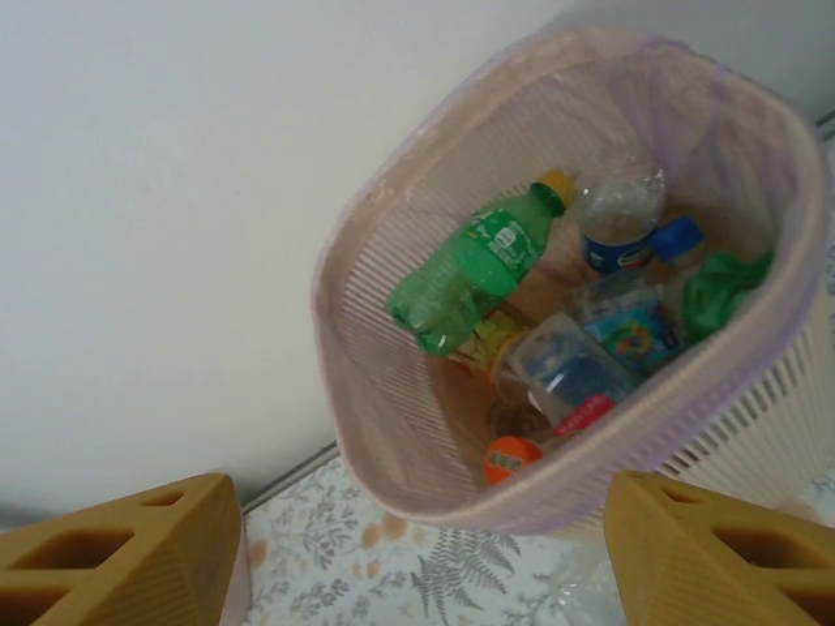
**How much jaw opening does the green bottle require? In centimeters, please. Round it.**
approximately 6 centimetres

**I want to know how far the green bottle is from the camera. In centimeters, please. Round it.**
approximately 35 centimetres

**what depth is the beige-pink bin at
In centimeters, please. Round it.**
approximately 33 centimetres

